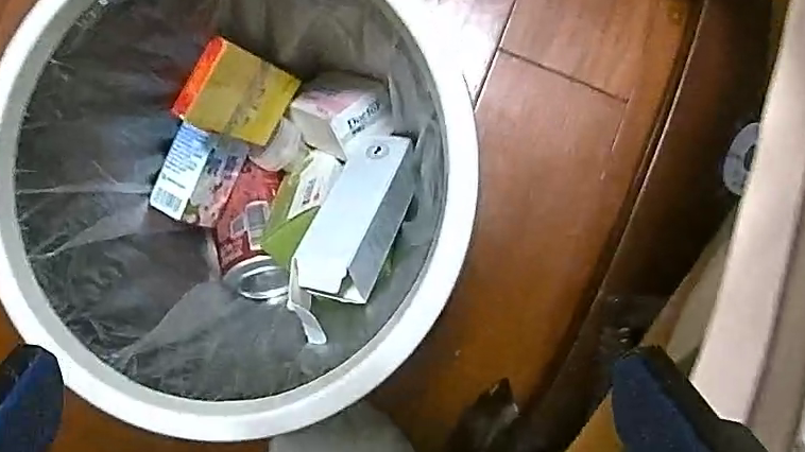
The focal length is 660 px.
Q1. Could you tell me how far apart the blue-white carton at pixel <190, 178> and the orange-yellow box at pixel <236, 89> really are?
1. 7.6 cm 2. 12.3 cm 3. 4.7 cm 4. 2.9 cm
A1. 1. 7.6 cm

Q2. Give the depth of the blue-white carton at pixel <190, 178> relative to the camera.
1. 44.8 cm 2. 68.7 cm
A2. 1. 44.8 cm

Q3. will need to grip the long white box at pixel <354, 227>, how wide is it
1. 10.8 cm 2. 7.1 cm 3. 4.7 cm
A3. 3. 4.7 cm

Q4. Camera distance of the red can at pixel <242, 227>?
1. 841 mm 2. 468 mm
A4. 2. 468 mm

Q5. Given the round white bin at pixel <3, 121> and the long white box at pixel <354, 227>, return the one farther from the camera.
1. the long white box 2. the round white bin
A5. 1. the long white box

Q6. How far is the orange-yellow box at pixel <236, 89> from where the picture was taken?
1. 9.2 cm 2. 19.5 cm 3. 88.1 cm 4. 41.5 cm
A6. 4. 41.5 cm

